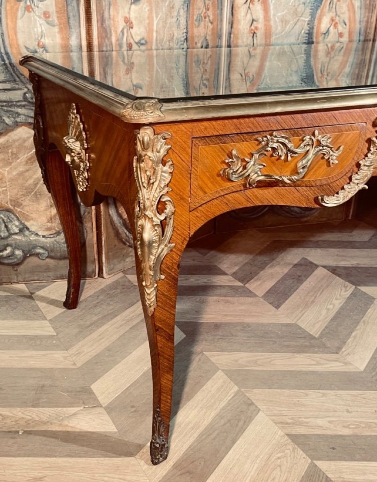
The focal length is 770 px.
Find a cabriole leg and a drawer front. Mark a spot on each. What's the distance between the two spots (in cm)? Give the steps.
Cabriole leg: pixel (66, 221), depth ≈ 223.8 cm
Drawer front: pixel (273, 159), depth ≈ 159.0 cm
Offset across the image ≈ 53.8 cm
Depth offset = 223.8 − 159.0 = 64.8 cm
Distance = √(offset across the image² + depth offset²) = √(53.8² + 64.8²) = 84.2 cm
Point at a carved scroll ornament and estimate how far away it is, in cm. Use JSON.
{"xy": [148, 209], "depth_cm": 150.3}
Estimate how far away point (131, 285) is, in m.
2.54
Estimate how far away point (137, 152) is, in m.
1.46
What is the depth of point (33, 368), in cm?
208.7
